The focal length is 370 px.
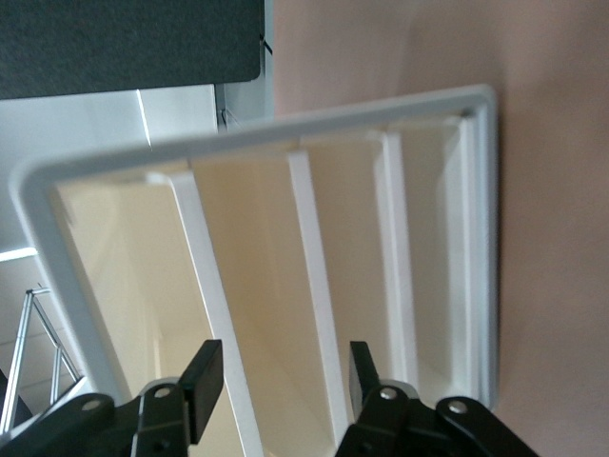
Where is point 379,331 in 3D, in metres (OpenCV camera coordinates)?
(0.059, 0.082, 0.303)

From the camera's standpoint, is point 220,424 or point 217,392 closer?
point 217,392

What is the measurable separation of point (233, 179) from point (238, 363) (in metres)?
0.11

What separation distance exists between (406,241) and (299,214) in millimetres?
84

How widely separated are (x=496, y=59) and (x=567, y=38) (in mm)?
48

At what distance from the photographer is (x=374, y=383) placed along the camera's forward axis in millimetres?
124

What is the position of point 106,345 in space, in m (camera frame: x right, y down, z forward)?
(-0.106, 0.059, 0.192)

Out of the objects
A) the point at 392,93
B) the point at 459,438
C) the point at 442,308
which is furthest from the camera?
the point at 392,93

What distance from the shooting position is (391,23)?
1.142 feet

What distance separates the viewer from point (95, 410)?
0.337 ft

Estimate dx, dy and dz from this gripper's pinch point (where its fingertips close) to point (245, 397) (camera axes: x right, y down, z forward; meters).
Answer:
(-0.028, 0.039, 0.062)

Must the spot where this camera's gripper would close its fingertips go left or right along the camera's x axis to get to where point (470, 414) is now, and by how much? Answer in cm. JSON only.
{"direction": "right", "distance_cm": 5.6}

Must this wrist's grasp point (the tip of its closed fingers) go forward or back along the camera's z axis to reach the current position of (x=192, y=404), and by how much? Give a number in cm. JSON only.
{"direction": "back", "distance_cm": 4.4}

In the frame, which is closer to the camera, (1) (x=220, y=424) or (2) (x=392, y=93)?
(1) (x=220, y=424)

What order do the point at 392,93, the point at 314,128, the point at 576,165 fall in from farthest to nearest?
the point at 392,93 → the point at 576,165 → the point at 314,128

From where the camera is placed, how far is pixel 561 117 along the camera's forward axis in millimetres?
229

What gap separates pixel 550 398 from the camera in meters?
0.28

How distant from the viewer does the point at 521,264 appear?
27.7cm

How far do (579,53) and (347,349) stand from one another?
242 mm

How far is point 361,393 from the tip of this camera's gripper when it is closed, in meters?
0.05

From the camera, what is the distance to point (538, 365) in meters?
0.28

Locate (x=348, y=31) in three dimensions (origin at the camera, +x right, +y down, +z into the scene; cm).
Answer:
(4.6, -22.6, 41.3)

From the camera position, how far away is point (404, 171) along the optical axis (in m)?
0.31

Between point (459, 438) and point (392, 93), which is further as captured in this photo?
point (392, 93)

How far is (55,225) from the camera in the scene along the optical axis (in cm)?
16.8

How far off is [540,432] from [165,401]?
0.32 metres

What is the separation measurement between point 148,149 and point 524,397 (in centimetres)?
33.4
